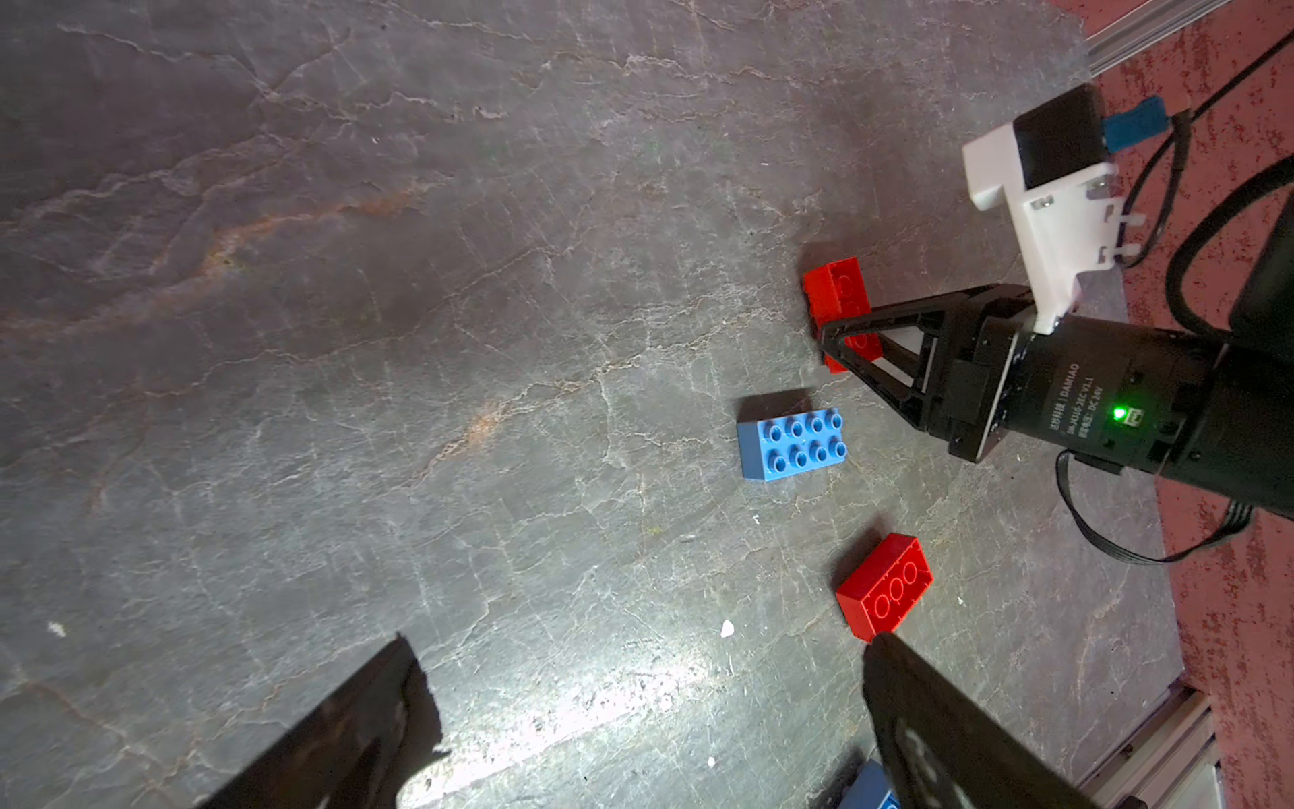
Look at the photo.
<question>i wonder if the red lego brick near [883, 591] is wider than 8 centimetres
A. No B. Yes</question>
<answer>A</answer>
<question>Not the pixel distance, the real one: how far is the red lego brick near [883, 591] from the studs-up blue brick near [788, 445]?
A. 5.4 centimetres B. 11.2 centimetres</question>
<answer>B</answer>
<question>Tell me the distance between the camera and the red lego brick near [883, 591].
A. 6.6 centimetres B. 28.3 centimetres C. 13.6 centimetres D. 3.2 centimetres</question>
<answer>B</answer>
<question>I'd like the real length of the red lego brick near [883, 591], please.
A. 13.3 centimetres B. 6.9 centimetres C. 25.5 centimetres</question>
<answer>B</answer>
